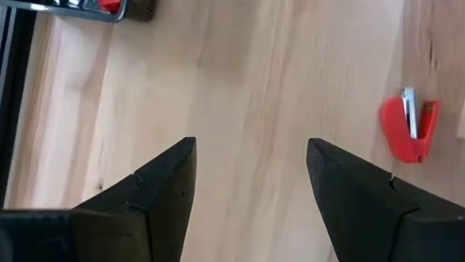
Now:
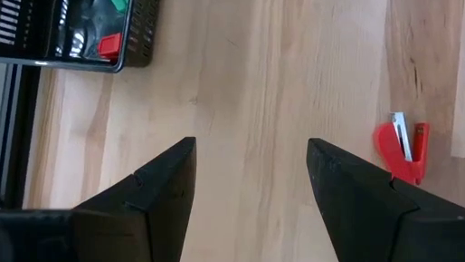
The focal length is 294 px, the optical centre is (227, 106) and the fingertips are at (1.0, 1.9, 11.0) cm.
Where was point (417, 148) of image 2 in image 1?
[424, 125]
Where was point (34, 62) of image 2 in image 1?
[30, 5]
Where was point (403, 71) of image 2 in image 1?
[418, 45]
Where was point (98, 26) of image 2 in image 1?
out of view
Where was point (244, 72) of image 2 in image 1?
[252, 35]
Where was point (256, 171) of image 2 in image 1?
[255, 138]
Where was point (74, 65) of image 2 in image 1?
[73, 12]
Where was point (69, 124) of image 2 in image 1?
[63, 77]
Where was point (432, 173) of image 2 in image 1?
[436, 151]
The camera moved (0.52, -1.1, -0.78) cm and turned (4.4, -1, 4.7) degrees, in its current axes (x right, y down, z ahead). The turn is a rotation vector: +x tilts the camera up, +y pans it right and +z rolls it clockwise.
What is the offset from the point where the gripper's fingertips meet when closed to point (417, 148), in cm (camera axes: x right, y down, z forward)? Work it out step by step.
Same point in image 1: (424, 125)
Lens distortion: small
With the camera's turn undone = (424, 125) rotated by (-4.4, 1, -4.7) degrees = (435, 131)
Parallax in x = 435 - 417 = 18 px
Pixels from centre = 435 - 227 = 208 px
Depth = (focal length * move right - pixels from centre * move ahead) / parallax = (294 * 0.52 - 208 * (-0.78)) / 18 = (152.88 - (-162.24)) / 18 = 315.12 / 18 = 17.5 cm
Right of the camera ≈ 11.5 cm
Down from the camera ≈ 2.6 cm
From the fingertips = (right, down, depth) - fingertips = (11.5, 2.6, 17.5) - (1.0, 1.9, 11.0) = (10.5, 0.7, 6.5) cm
Would closing now pinch that exact spot? no
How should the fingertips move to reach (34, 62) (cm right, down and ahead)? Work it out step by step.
Same point in image 1: (30, 5)
Lens distortion: small
With the camera's turn undone = (30, 5) rotated by (-4.4, 1, -4.7) degrees = (35, 46)
Parallax in y = 46 - 62 = -16 px
Pixels from centre = 46 - 106 = -60 px
Depth = (focal length * move down - pixels from centre * move ahead) / parallax = (294 * (-1.1) - (-60) * (-0.78)) / (-16) = (-323.4 - 46.8) / (-16) = -370.2 / (-16) = 23.1 cm
Right of the camera = (x - centre x) * depth / focal length = (34 - 227) * 23.1 / 294 = -15.2 cm
Down from the camera = (y - centre y) * depth / focal length = (62 - 106) * 23.1 / 294 = -3.5 cm
From the fingertips = (right, down, depth) - fingertips = (-15.2, -3.5, 23.1) - (1.0, 1.9, 11.0) = (-16.2, -5.4, 12.1) cm
Would closing now pinch that exact spot? no
